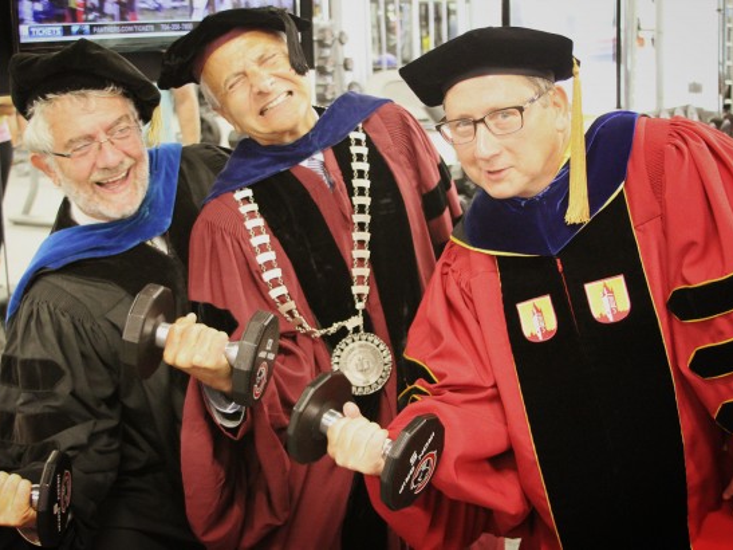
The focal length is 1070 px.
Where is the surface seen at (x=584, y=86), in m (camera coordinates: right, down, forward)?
(1.10, -0.95, 5.39)

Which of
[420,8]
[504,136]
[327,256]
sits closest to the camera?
[504,136]

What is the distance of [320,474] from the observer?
2.97 metres

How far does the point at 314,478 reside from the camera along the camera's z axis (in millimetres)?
2968

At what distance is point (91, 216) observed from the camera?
2.73 m

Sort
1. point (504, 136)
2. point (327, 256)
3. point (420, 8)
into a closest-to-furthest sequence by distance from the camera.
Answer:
point (504, 136) → point (327, 256) → point (420, 8)

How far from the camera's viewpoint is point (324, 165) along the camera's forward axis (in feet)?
9.49

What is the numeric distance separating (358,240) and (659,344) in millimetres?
862

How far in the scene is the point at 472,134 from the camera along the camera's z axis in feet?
7.95

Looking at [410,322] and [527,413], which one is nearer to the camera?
[527,413]

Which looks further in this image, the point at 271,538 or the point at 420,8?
the point at 420,8

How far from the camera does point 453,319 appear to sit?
8.41ft

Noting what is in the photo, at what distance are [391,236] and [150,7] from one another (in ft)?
2.94

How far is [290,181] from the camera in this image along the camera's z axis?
2.85 meters

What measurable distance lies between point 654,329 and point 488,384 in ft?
1.32

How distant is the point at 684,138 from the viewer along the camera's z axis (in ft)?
7.91

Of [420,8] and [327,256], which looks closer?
[327,256]

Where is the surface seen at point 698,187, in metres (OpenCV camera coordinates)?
(0.74, -0.19, 2.37)

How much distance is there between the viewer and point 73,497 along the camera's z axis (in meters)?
2.72

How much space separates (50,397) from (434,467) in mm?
1031

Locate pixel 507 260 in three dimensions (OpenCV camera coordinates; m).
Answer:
(0.33, -0.03, 2.53)

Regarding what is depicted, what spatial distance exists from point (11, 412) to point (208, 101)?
0.96 m

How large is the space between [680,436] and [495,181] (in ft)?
2.44
